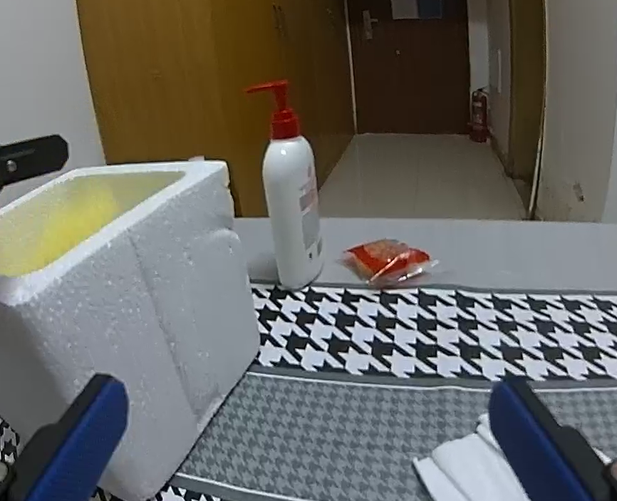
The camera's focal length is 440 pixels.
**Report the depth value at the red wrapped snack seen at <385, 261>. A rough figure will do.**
Roughly 17 inches from the viewpoint.

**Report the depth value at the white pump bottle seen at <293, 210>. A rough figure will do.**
Roughly 16 inches from the viewpoint.

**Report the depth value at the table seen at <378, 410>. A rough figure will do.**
Roughly 12 inches from the viewpoint.

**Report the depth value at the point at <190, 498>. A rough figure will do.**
Roughly 9 inches from the viewpoint.

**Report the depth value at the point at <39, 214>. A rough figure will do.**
Roughly 12 inches from the viewpoint.

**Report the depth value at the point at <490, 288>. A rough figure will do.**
Roughly 16 inches from the viewpoint.

